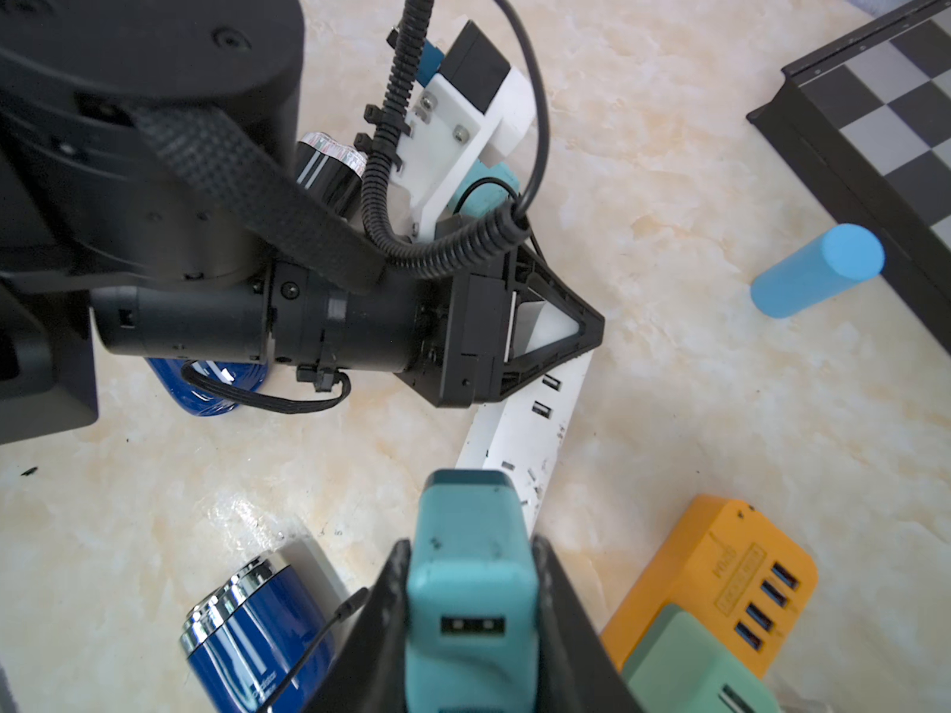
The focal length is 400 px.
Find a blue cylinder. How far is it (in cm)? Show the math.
Location: (813, 271)
Endpoints: (804, 246), (829, 298)
Size in the image = √((829 − 804)² + (298 − 246)²) = 58 px
Real size ≈ 3.1 cm
Distance from the camera = focal length × real size / size in the image = 400 × 3.1 / 58 = 21.4 cm
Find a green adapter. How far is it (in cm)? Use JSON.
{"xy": [695, 666], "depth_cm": 14.7}
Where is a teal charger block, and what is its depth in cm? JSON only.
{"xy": [469, 543], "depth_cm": 8.0}
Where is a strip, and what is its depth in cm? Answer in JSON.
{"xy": [528, 432], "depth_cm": 21.4}
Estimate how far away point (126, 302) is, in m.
0.115
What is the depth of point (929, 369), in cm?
24.2
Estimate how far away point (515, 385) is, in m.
0.174
